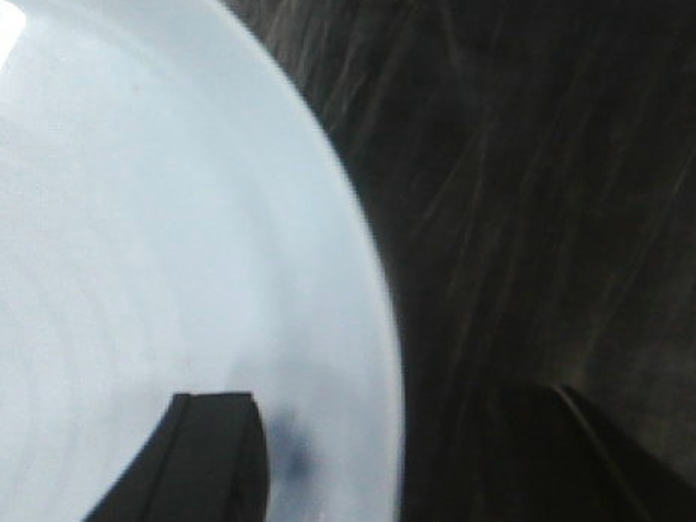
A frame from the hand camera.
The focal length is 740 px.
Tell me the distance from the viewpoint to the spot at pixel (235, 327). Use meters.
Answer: It's about 0.138 m away.
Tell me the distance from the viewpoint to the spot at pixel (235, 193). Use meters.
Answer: It's about 0.140 m away.
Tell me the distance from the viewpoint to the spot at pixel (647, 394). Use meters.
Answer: It's about 0.136 m away.
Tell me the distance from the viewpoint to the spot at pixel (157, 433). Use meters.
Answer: It's about 0.102 m away.
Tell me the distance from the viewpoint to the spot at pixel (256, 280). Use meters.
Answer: It's about 0.139 m away.
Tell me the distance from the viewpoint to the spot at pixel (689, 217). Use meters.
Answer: It's about 0.139 m away.
